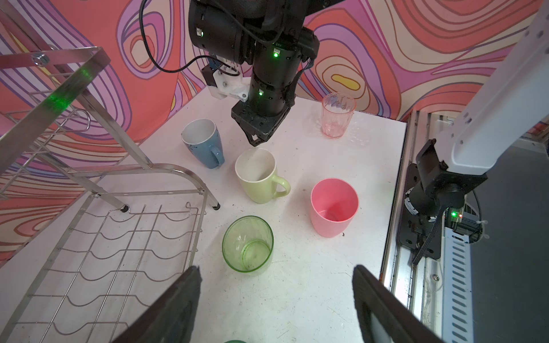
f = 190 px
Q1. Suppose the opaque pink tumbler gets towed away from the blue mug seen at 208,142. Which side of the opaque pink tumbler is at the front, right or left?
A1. right

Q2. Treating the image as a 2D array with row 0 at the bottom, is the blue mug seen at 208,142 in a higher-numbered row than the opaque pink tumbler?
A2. yes

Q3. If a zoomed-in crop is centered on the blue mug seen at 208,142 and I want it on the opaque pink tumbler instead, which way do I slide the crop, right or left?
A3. right

